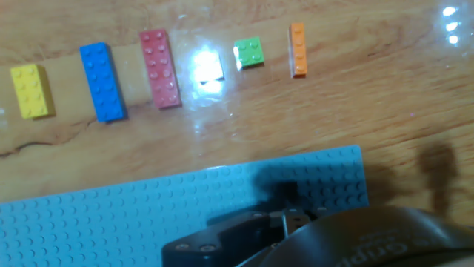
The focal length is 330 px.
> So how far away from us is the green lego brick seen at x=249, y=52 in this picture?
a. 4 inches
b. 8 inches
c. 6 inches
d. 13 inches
b.
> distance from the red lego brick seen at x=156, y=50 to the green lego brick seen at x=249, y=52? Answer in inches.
2 inches
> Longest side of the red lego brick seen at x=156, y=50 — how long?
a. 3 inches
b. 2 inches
b.
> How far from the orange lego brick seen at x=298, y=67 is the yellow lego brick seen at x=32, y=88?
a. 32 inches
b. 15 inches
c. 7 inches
c.
